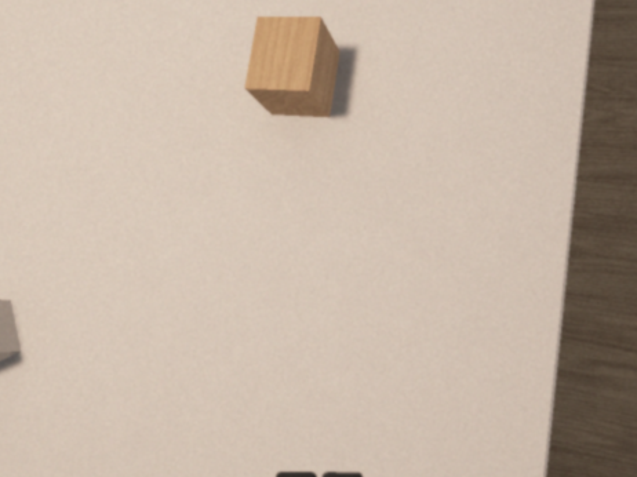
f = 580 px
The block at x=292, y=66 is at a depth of 40.7 cm.
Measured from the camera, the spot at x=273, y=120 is 46.4 cm away.
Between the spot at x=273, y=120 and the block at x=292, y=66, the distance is 6.6 cm.
